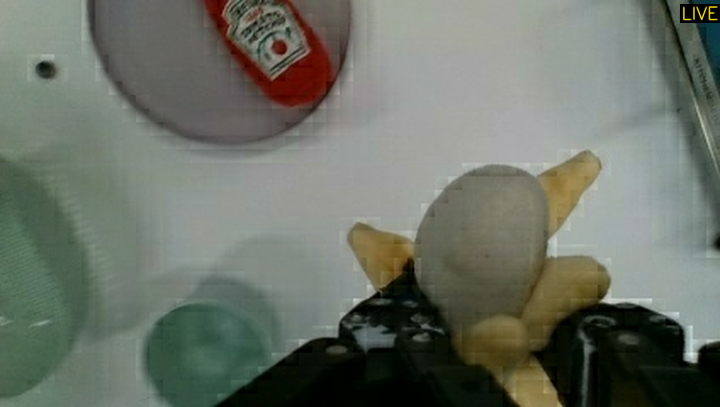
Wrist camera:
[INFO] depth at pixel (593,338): 120 millimeters
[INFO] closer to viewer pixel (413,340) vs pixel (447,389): Pixel (447,389)
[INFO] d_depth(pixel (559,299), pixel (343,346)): 33 millimeters
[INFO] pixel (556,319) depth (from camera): 139 millimeters
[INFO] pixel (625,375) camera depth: 101 millimeters
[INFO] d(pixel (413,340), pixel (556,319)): 49 millimeters
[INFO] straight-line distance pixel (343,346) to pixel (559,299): 66 millimeters
